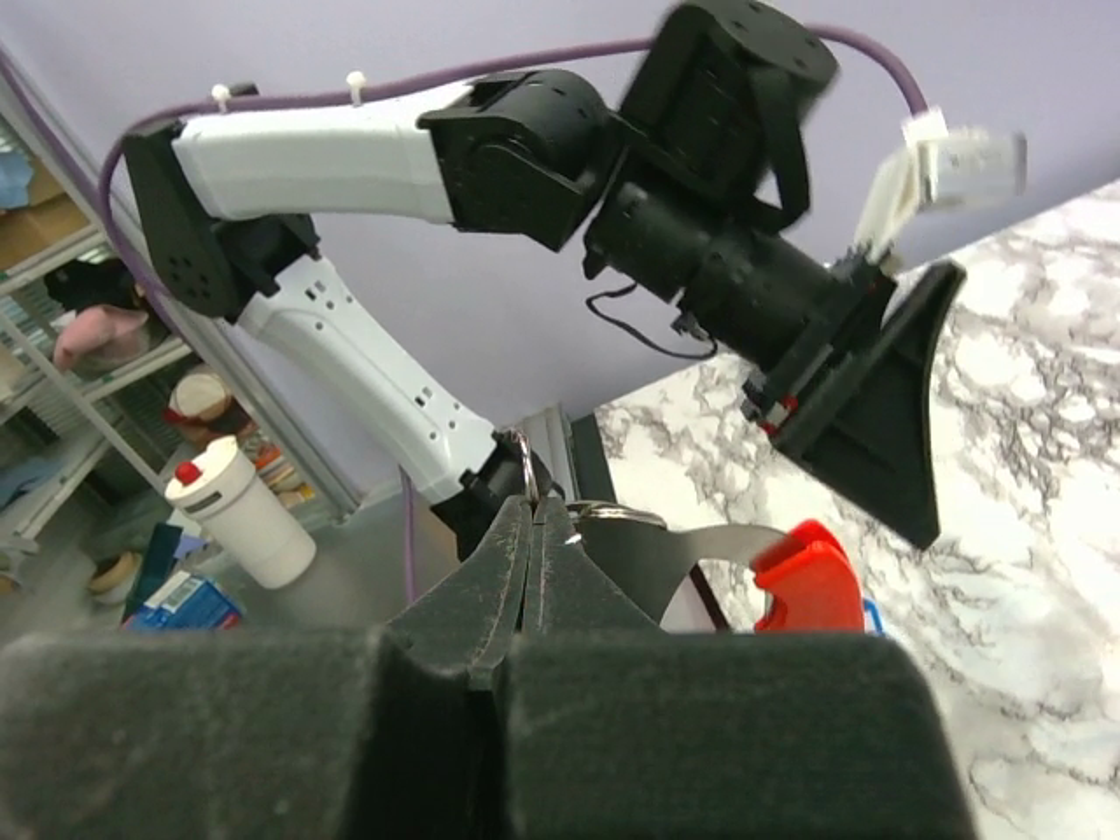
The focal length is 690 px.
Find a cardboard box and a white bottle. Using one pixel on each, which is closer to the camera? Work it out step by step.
Cardboard box: at (28, 228), depth ~ 199.0 cm
White bottle: at (216, 489), depth ~ 71.0 cm
Depths: 71.0 < 199.0
Closer: white bottle
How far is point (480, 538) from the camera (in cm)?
51.8
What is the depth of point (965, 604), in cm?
43.3
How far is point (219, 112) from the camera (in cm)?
40.4
